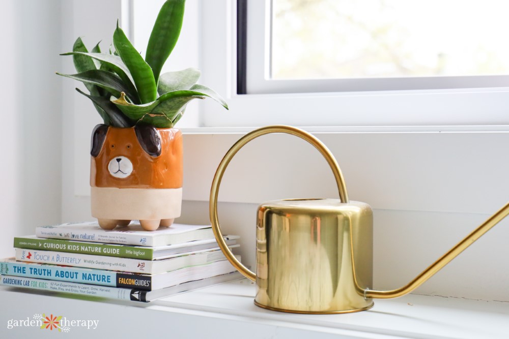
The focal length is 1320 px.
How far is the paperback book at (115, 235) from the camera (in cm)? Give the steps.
Endpoints: (36, 228), (214, 238)
Real span ≈ 23.4 cm
Apparent span = √((214 - 36)² + (238 - 228)²) = 178 px
Depth = focal length · real span / apparent span = 1320 · 23.4 / 178 = 173.5 cm
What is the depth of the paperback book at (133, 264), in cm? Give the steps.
Endpoints: (15, 258), (226, 259)
Real span ≈ 27.3 cm
Apparent span = √((226 - 15)² + (259 - 258)²) = 211 px
Depth = focal length · real span / apparent span = 1320 · 27.3 / 211 = 170.8 cm
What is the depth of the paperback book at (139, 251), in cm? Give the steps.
Endpoints: (14, 244), (234, 244)
Real span ≈ 28.5 cm
Apparent span = 234 - 14 = 220 px
Depth = focal length · real span / apparent span = 1320 · 28.5 / 220 = 171.0 cm
